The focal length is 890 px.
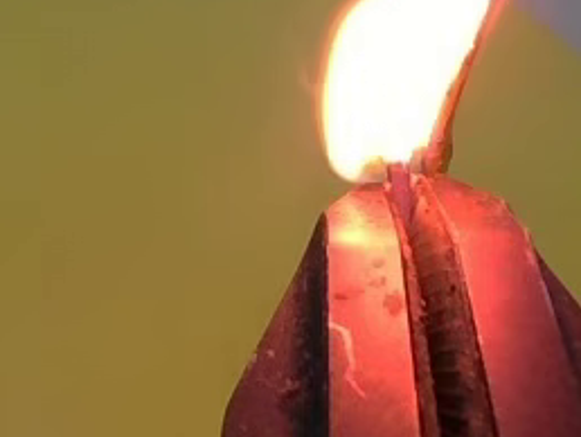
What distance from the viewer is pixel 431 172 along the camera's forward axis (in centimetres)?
10.6

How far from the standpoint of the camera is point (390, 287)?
77mm

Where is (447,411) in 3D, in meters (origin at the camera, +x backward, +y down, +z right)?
(-0.071, 0.015, 0.012)

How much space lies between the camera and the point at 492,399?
67 millimetres

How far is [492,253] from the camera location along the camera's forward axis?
7.9 centimetres

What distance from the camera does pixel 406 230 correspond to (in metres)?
0.086

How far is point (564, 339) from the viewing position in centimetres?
7.2

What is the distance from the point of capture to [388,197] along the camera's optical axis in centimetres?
9.0

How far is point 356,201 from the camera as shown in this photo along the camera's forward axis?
0.088m

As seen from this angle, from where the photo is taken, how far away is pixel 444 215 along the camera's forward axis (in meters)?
0.085
